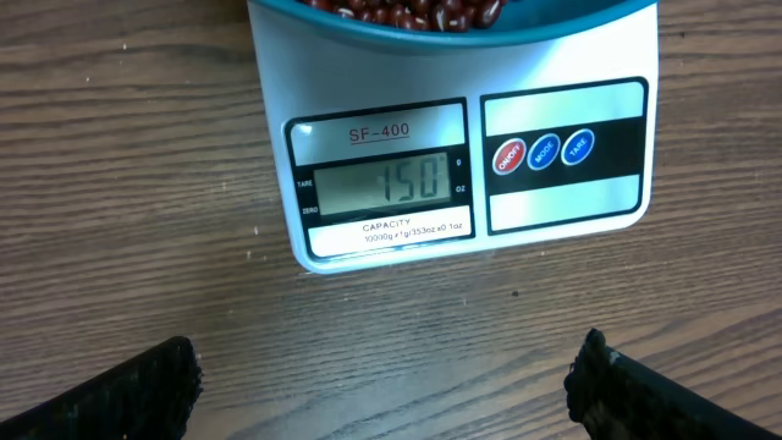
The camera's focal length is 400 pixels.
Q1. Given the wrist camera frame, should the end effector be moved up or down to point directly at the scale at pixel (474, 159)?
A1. up

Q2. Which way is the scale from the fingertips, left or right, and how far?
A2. 32 millimetres to the right

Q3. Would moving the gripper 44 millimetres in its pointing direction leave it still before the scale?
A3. yes

